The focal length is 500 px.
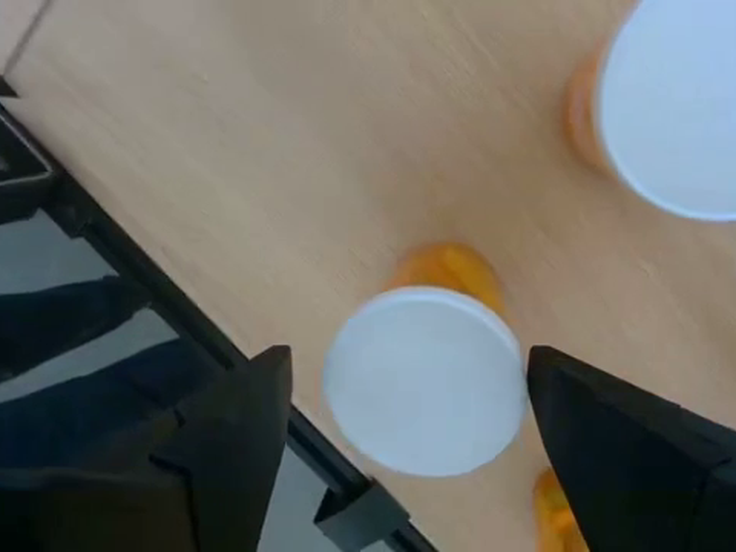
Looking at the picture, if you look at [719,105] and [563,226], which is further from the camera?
[563,226]

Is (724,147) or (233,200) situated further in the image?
(233,200)

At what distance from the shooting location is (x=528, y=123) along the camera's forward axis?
0.489 ft

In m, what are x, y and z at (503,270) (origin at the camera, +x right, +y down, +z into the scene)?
(0.045, -0.002, 0.163)

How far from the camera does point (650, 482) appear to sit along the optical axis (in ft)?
0.220

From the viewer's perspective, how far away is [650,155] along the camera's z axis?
0.085m

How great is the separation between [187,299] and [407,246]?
0.125m

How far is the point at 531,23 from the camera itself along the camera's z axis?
0.464 ft

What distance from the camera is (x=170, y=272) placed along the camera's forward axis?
0.622 feet

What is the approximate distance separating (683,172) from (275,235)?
0.127 m

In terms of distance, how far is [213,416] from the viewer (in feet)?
0.233

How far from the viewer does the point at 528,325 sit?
0.548 ft

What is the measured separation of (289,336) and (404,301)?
10.4 centimetres

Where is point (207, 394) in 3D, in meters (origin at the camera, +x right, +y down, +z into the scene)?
(-0.026, 0.019, 0.080)

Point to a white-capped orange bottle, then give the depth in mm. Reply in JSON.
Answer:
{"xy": [422, 381], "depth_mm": 94}

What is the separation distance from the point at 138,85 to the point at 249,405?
5.58 inches

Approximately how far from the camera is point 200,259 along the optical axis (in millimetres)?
186

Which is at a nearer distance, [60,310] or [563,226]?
[563,226]
